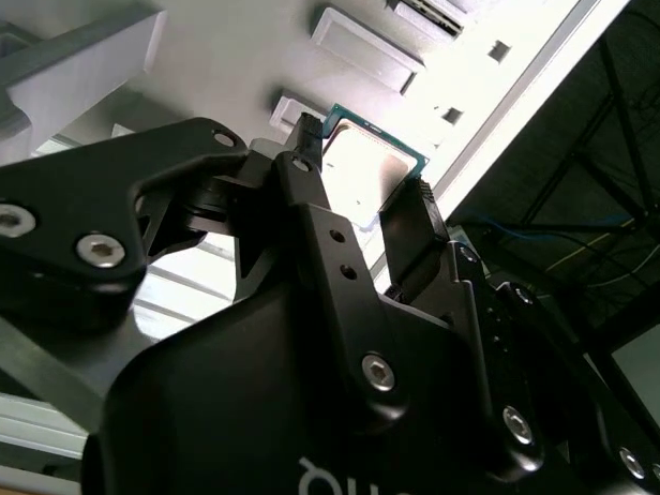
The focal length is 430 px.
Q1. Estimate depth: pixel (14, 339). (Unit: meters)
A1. 0.062

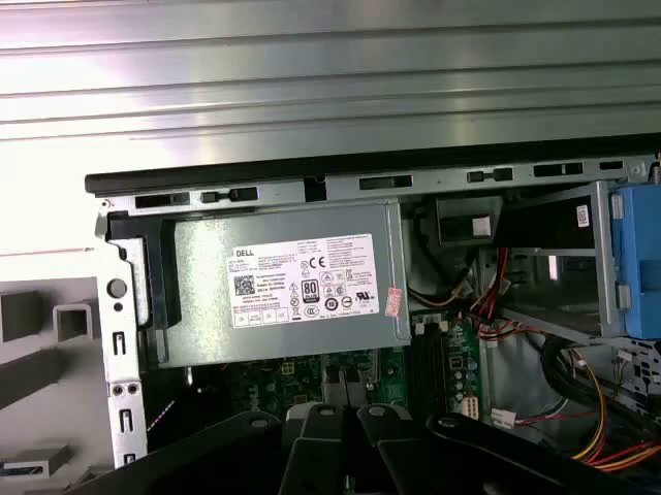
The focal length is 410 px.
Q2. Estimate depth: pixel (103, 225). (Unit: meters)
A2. 0.199

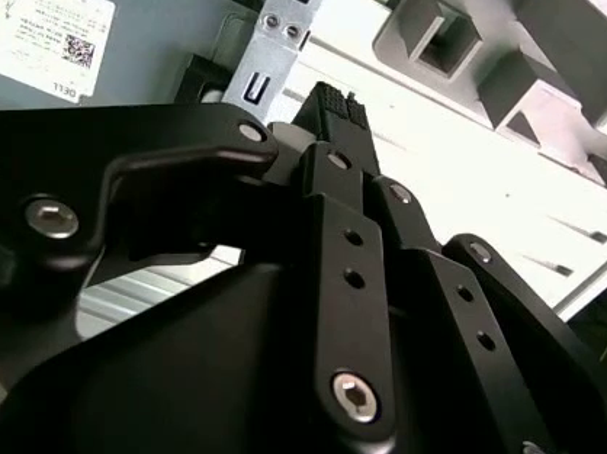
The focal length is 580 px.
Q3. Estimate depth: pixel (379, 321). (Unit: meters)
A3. 0.085

